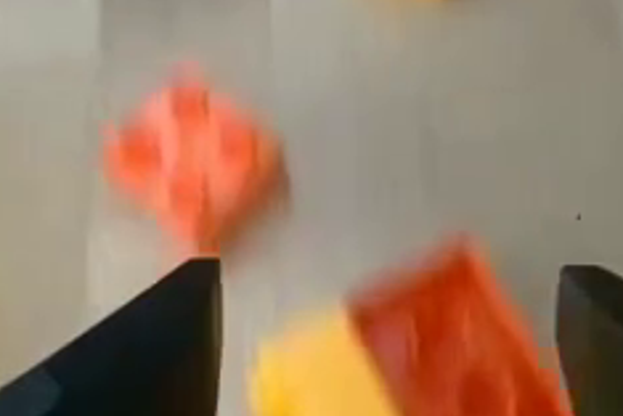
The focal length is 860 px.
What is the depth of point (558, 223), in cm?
20.9
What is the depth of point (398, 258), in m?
0.21
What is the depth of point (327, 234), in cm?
21.1
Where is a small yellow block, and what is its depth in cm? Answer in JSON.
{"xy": [327, 414], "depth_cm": 16.5}
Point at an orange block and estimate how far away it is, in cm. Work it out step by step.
Position in the image: (192, 162)
Opposite edges: (138, 111), (251, 211)
Span in the image = √((251 - 138)² + (211 - 111)²) = 151 px
Real span ≈ 3.6 cm
Distance = focal length × real span / span in the image = 860 × 3.6 / 151 = 20.5 cm
